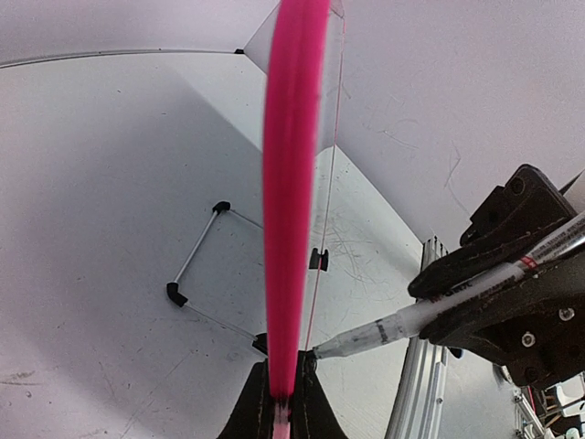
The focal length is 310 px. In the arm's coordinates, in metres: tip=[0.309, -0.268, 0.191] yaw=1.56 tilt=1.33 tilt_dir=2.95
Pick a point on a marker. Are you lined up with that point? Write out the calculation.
Marker: pixel (407, 322)
Spot straight below the gripper: (149, 417)
Error right in the picture ~ 0.019 m
Error up in the picture ~ 0.007 m
Picture right, in the arm's axes = (cos(yaw), sin(yaw)) = (cos(1.56), sin(1.56)) = (0.011, 1.000)
Picture up, in the arm's axes = (-sin(yaw), cos(yaw)) = (-1.000, 0.011)
Move = error right * picture right + error up * picture up = 0.019 * (0.011, 1.000) + 0.007 * (-1.000, 0.011) = (-0.007, 0.019) m
New position = tip + move = (0.309, -0.268) + (-0.007, 0.019) = (0.302, -0.249) m
Length of the move = sqrt((-0.007)**2 + 0.019**2) = 0.02025 m
Lined up (within 0.02 m)? 0.02025 >= 0.02, so no
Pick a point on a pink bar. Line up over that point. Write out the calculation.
Pink bar: pixel (295, 68)
Spot straight below the gripper: (149, 417)
Error right in the picture ~ -0.051 m (as if seen from straight overhead; perspective puts the point's pixel right of the landing spot)
Error up in the picture ~ 0.008 m
Picture right, in the arm's axes = (cos(yaw), sin(yaw)) = (cos(1.56), sin(1.56)) = (0.011, 1.000)
Picture up, in the arm's axes = (-sin(yaw), cos(yaw)) = (-1.000, 0.011)
Move = error right * picture right + error up * picture up = -0.051 * (0.011, 1.000) + 0.008 * (-1.000, 0.011) = (-0.009, -0.051) m
New position = tip + move = (0.309, -0.268) + (-0.009, -0.051) = (0.300, -0.319) m
Length of the move = sqrt((-0.009)**2 + (-0.051)**2) = 0.052 m
Lined up already (within 0.02 m)? 0.052 >= 0.02, so no
